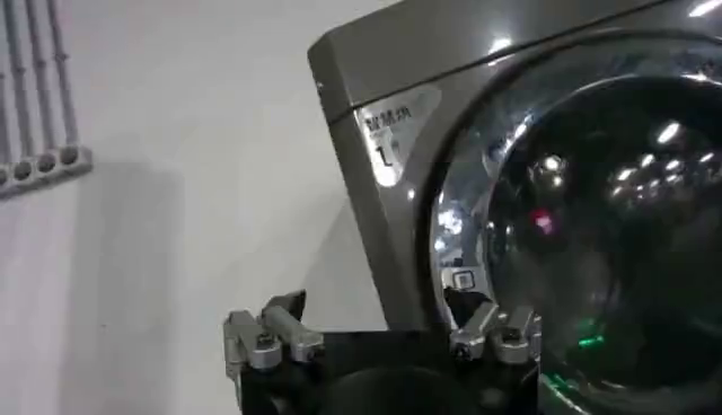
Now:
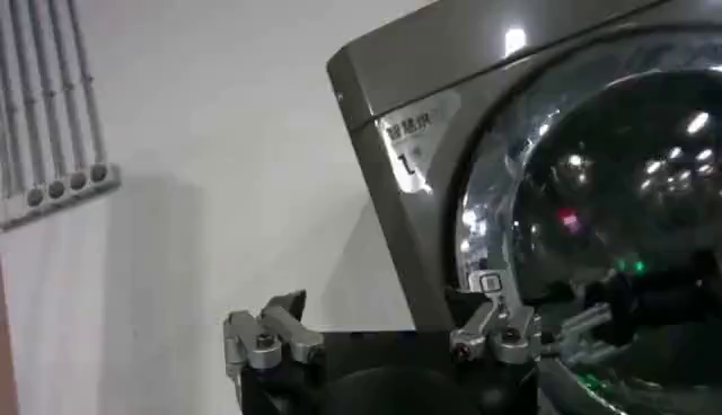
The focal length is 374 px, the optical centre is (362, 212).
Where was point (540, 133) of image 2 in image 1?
[518, 133]
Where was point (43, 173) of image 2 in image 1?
[8, 152]
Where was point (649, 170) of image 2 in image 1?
[620, 177]
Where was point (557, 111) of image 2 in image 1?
[536, 111]
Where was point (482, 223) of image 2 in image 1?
[457, 222]
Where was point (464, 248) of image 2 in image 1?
[438, 247]
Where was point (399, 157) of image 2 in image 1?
[377, 149]
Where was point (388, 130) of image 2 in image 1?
[367, 121]
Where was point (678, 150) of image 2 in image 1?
[649, 158]
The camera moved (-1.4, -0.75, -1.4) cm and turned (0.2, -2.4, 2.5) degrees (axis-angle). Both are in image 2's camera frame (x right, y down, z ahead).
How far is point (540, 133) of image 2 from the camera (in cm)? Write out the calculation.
Same point in image 1: (518, 133)
Lens distortion: small
With the camera's turn undone = (518, 133) rotated by (-0.2, 2.4, -2.5) degrees = (533, 126)
Parallax in x = 533 - 540 = -7 px, too small to triangulate
Depth by eye ≈ 49.0 cm
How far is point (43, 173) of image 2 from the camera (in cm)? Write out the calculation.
Same point in image 1: (8, 152)
Lens distortion: small
With the camera's turn undone = (8, 152) rotated by (-0.2, 2.4, -2.5) degrees = (35, 170)
Parallax in x = 35 - 43 = -8 px, too small to triangulate
Depth by eye ≈ 130.7 cm
